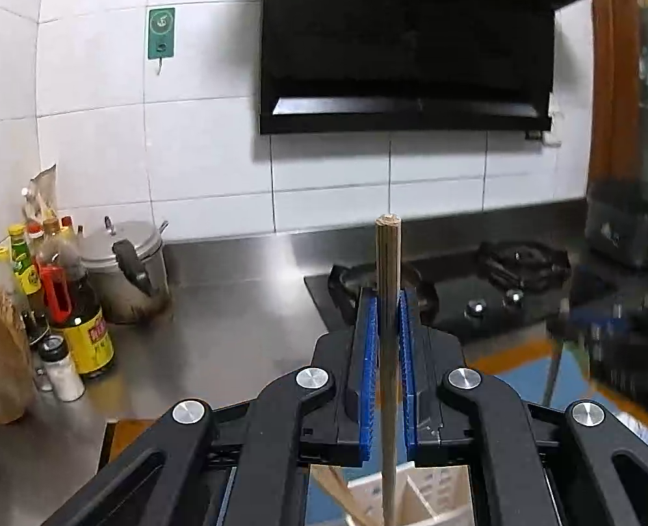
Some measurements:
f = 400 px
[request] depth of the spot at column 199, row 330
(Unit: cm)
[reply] 84.1 centimeters
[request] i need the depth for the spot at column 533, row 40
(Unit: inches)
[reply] 36.9 inches
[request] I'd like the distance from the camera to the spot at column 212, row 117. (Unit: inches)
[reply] 36.7 inches
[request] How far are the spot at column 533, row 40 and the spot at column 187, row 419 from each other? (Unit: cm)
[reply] 127.5 centimeters
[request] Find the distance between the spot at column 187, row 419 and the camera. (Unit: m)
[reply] 0.074 meters
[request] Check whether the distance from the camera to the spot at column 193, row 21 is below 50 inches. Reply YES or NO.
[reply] YES
